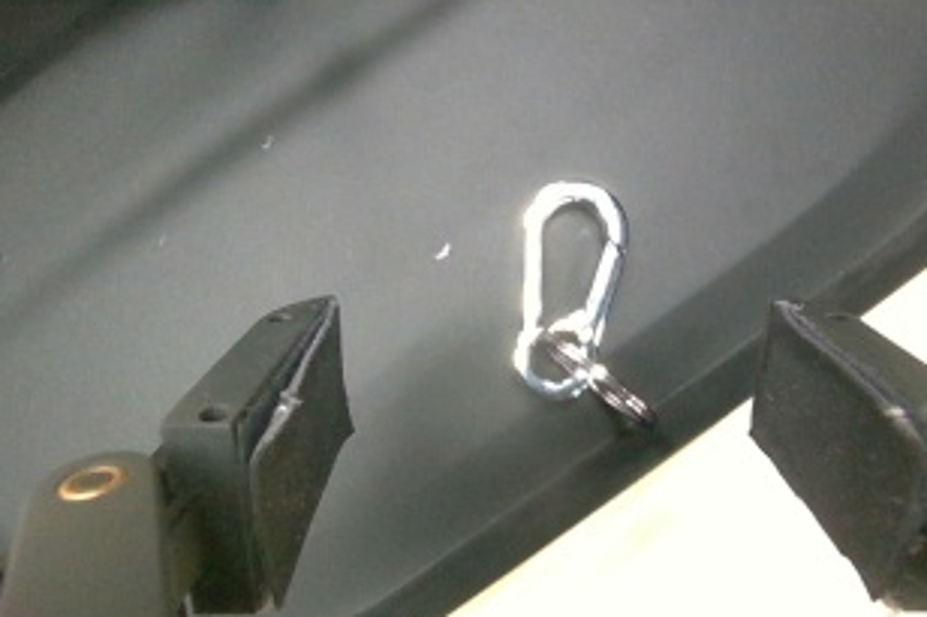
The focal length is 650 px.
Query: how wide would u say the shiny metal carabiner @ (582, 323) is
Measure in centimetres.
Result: about 2.0 cm
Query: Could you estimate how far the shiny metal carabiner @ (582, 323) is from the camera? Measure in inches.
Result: about 5.9 in
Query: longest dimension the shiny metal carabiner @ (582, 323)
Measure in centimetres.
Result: about 4.9 cm
